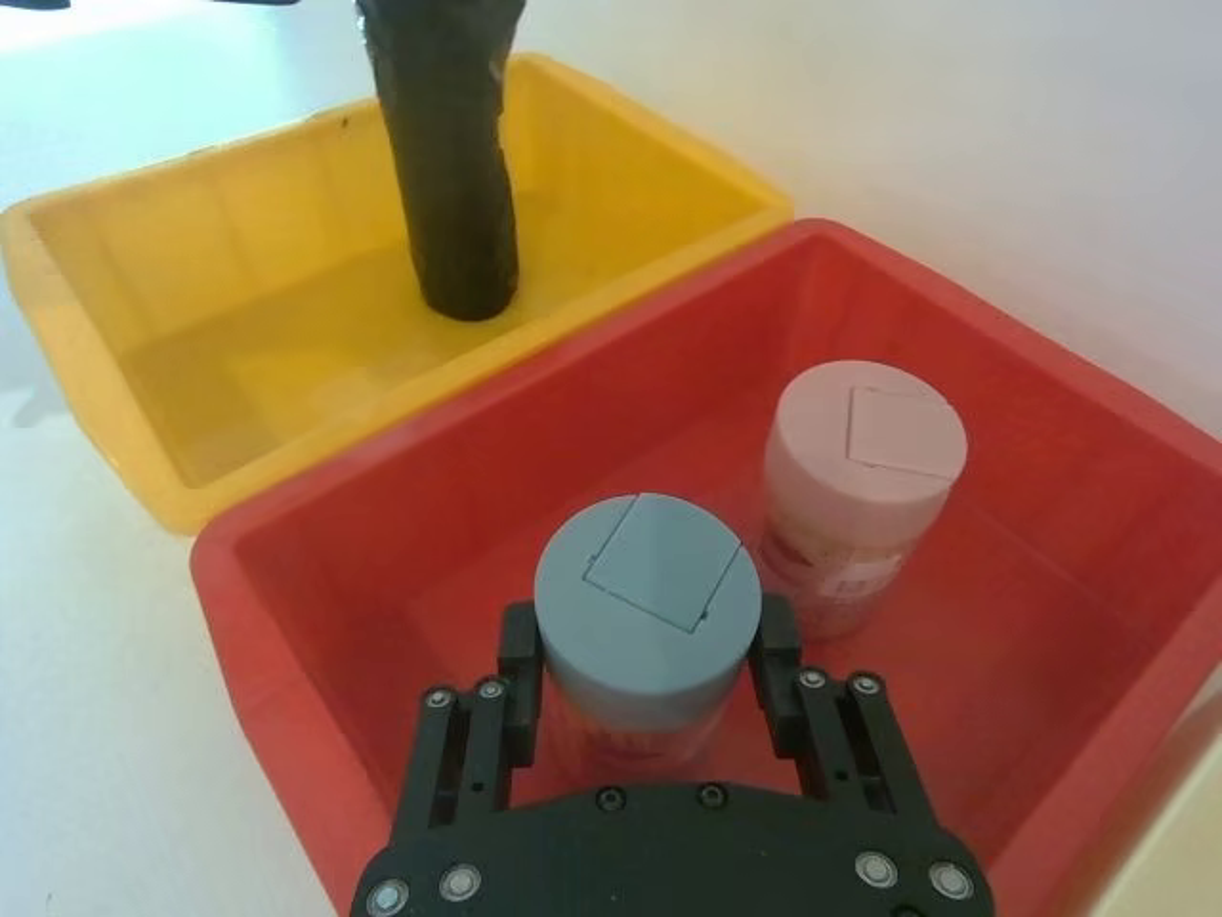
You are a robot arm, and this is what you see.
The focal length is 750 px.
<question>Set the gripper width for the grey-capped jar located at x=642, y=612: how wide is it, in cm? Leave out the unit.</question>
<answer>4.4</answer>
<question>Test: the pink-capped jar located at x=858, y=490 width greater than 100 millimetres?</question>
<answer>no</answer>
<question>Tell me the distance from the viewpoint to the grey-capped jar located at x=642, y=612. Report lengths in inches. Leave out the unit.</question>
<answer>5.8</answer>
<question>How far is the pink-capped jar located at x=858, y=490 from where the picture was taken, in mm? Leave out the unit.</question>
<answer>165</answer>
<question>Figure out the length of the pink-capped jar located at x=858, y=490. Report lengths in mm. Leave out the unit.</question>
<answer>62</answer>
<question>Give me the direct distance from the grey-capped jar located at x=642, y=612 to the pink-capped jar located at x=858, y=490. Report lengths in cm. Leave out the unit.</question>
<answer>5.6</answer>
